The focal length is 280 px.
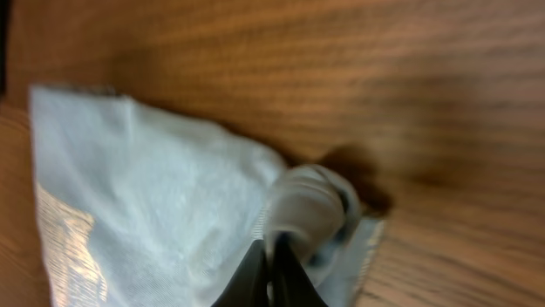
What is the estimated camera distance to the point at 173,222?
0.14m

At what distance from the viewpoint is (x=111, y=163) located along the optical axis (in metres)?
0.16

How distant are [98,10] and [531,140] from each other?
0.26 m

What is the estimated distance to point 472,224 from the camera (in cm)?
11.1

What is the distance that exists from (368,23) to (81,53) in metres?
0.21

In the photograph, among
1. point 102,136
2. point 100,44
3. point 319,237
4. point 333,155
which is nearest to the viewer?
point 319,237

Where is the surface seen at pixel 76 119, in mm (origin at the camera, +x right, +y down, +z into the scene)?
(-111, -19, 158)

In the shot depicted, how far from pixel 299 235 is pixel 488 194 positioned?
2.95 inches

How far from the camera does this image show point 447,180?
0.11m

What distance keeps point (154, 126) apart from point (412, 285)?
5.71 inches

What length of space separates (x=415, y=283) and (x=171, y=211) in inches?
4.70

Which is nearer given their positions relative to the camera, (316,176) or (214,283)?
(316,176)

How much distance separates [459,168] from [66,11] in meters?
0.28

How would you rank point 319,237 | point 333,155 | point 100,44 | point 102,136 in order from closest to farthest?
point 319,237, point 333,155, point 102,136, point 100,44

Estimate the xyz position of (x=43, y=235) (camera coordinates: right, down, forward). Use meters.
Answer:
(-0.148, 0.053, 0.180)

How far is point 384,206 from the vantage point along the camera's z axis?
4.93 inches

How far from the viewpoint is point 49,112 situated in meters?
0.16

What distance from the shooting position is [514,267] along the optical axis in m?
0.11

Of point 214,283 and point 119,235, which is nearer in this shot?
point 214,283

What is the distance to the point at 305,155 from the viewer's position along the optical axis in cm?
14.0

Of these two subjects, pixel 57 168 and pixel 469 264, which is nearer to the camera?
pixel 469 264

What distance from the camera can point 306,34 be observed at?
0.13 m

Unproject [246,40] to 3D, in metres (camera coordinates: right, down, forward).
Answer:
(-0.014, -0.059, 0.147)
